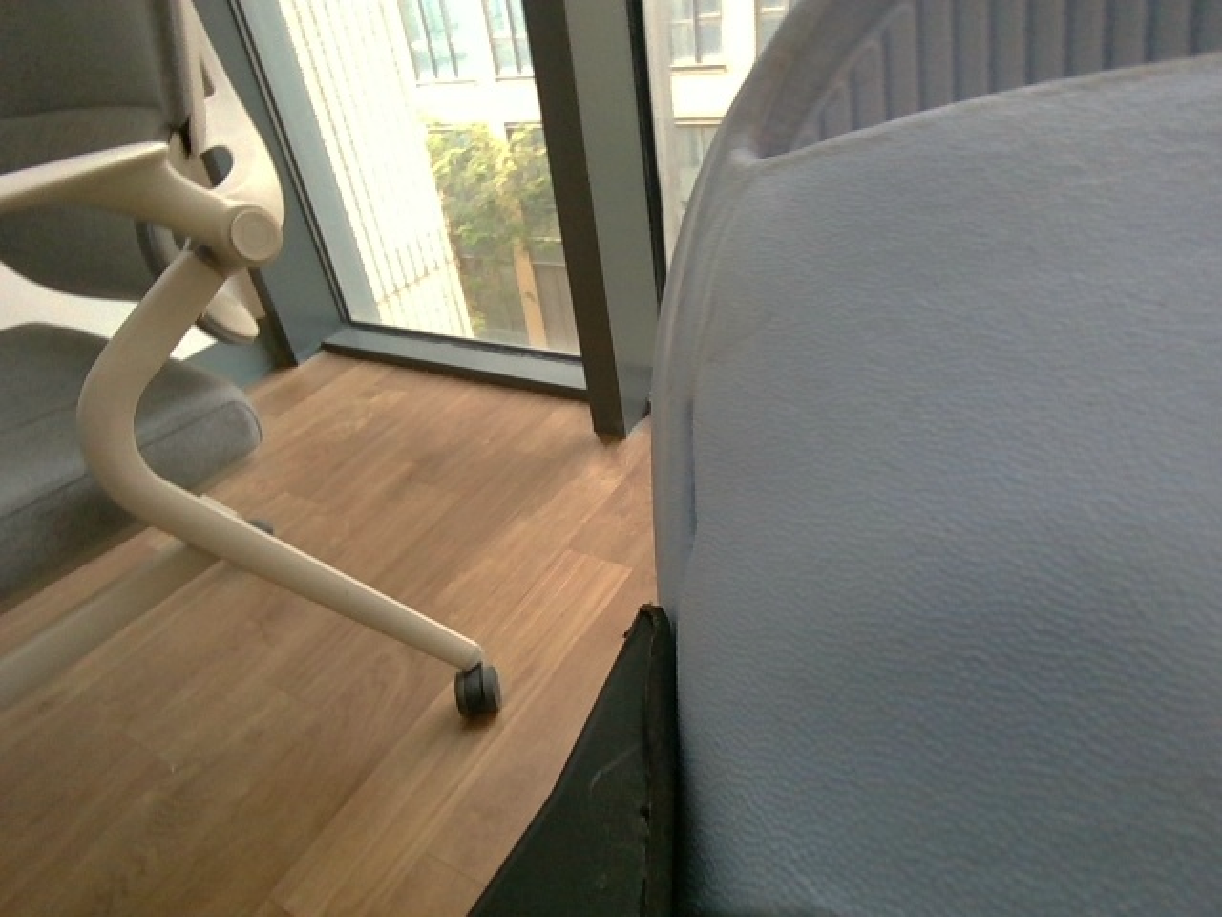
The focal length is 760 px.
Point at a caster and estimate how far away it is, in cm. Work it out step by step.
Pixel: (478, 686)
Opposite edges: (473, 666), (481, 715)
Size in pixels = sqrt((481 - 473)**2 + (715 - 666)**2) = 50 px
Physical size ~ 5.2 cm
Depth = focal length * physical size / size in pixels = 760 * 5.2 / 50 = 79.0 cm
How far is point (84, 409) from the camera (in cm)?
48.5
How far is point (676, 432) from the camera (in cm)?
8.6
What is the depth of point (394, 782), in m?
0.74
